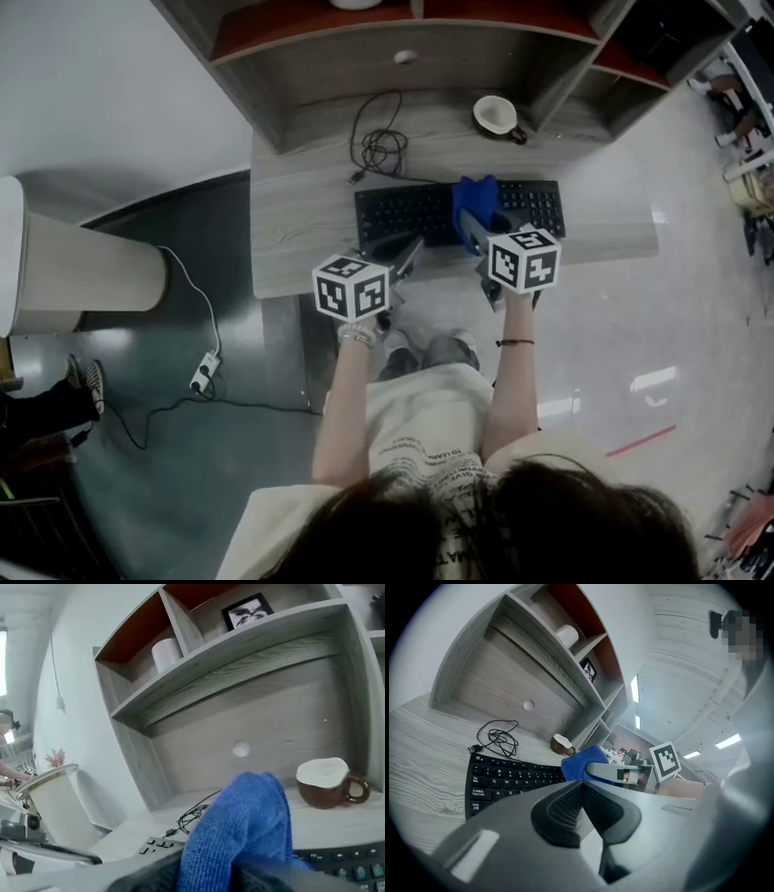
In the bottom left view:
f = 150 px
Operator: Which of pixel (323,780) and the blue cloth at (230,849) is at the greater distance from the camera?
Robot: Pixel (323,780).
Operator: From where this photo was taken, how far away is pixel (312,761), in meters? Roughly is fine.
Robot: 0.25 meters.
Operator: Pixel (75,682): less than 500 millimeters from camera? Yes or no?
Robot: No.
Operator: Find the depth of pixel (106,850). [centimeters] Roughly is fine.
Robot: 30 centimeters.
